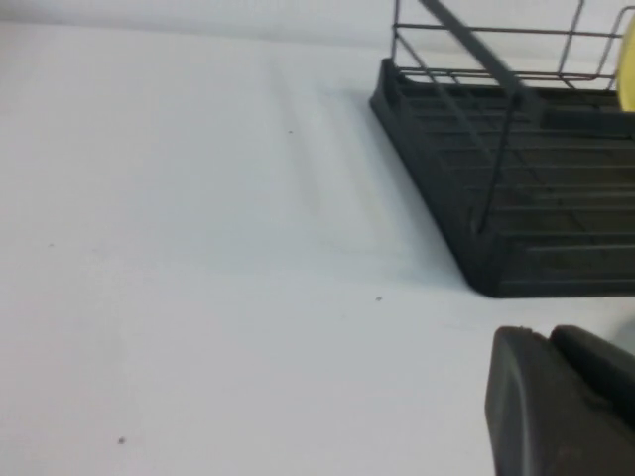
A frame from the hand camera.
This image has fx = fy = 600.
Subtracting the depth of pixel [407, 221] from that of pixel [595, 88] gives 0.23 m.
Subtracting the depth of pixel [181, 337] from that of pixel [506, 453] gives -0.23 m.
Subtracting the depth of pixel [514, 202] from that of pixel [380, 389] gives -0.14 m.
